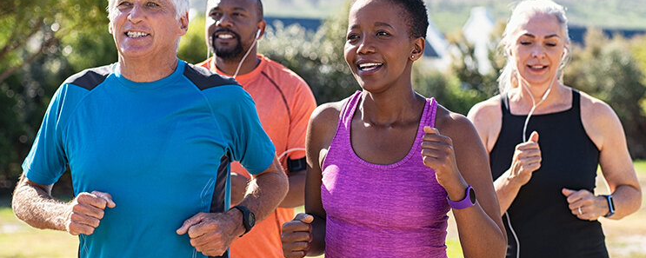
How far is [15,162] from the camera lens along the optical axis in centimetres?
1824

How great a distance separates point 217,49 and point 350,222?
183 centimetres

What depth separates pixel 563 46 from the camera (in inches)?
166

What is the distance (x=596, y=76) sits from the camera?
1232 inches

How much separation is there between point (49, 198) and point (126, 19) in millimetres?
686

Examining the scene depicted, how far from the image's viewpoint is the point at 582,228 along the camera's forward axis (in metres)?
4.04

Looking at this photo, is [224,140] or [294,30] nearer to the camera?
[224,140]

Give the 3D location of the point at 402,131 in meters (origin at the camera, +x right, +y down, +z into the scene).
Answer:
(0.28, 0.01, 2.92)

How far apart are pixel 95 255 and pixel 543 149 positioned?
2250 mm

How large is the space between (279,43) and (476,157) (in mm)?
18028

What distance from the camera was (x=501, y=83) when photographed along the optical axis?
453 cm

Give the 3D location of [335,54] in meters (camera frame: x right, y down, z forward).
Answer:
(0.31, -1.91, 21.19)

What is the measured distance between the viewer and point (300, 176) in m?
4.15

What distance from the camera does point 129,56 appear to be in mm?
2929

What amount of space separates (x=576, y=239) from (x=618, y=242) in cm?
951

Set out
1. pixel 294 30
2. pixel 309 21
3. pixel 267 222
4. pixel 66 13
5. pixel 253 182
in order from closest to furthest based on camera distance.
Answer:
pixel 253 182
pixel 267 222
pixel 66 13
pixel 294 30
pixel 309 21

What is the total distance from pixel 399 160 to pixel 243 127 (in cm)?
61

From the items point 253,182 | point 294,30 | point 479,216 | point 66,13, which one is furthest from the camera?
point 294,30

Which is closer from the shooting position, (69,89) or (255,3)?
(69,89)

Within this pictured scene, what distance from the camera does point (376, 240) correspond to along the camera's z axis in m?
2.83

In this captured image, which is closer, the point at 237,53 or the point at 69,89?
the point at 69,89

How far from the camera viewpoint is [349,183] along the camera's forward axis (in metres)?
2.86

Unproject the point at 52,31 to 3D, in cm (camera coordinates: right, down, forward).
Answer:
(-398, -143, 1225)
